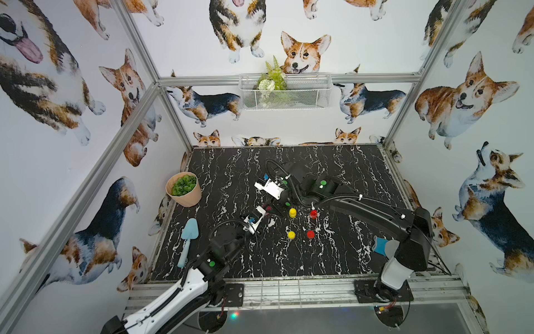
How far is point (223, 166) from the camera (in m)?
1.157
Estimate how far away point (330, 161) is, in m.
1.176
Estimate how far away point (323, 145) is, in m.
1.258
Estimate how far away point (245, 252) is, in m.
0.858
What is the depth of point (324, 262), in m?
0.825
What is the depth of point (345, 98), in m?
1.058
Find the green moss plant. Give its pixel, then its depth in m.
(185, 184), 0.927 m
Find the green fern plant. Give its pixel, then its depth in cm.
(274, 79), 84.0 cm
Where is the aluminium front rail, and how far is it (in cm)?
(340, 296), 75.6 cm
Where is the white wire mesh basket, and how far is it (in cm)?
(313, 90), 86.3 cm
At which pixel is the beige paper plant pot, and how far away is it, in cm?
(188, 199), 90.5 cm
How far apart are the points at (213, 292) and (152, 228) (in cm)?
45.5
